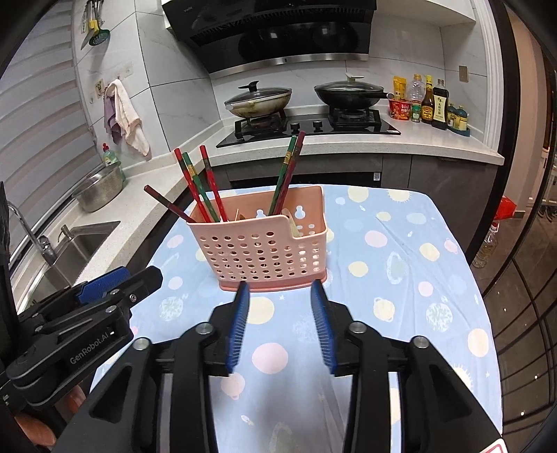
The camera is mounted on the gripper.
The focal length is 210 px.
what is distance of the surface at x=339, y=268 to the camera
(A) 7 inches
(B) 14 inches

(B) 14 inches

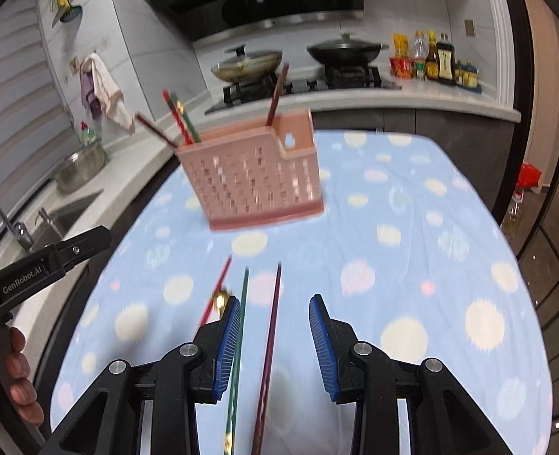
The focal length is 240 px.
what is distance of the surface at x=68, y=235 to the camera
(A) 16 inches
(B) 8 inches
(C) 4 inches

(A) 16 inches

